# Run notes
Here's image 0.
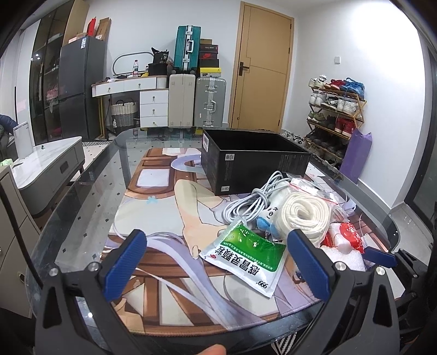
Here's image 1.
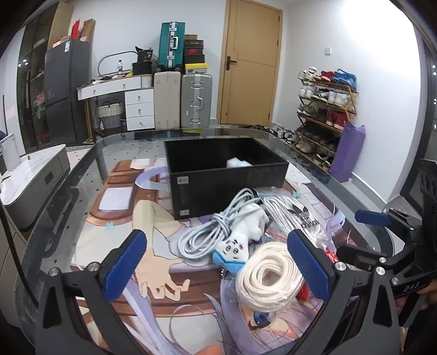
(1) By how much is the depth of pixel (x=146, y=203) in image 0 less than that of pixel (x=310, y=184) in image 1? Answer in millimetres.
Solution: 118 millimeters.
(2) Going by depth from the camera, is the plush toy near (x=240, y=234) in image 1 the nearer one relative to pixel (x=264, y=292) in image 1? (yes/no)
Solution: No.
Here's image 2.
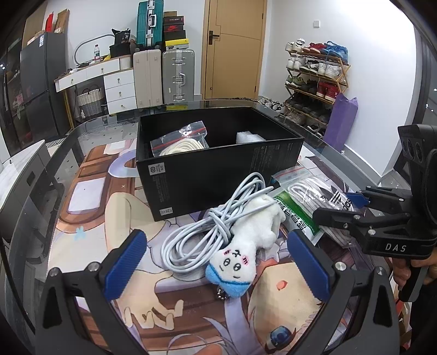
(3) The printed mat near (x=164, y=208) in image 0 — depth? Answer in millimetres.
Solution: 219 millimeters.
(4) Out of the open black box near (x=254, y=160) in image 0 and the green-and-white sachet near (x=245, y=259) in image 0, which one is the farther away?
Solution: The open black box.
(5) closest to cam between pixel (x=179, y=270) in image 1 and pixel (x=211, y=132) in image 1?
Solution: Pixel (x=179, y=270) in image 1.
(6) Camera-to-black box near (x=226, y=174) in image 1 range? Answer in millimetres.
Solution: 207 millimeters.
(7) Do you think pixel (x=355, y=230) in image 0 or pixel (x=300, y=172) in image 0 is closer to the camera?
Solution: Pixel (x=355, y=230) in image 0.
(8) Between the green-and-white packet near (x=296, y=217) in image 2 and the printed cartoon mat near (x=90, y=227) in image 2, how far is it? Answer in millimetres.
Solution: 226 millimeters.
